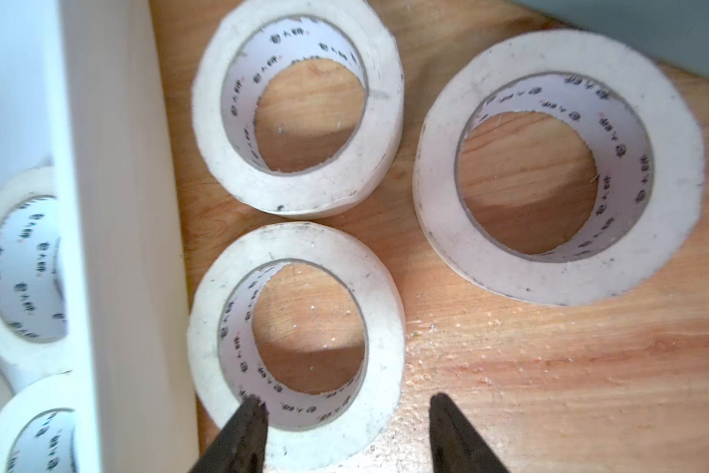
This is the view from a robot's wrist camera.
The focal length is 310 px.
Q: Shift needed to aim at the art tape roll at column 573, row 75, excluding any forward motion?
A: Translate 10.2 cm right and 8.5 cm up.
Q: In the approach direction, what's the distance between the fingertips and the art tape roll at column 573, row 75?
A: It's 9.5 cm.
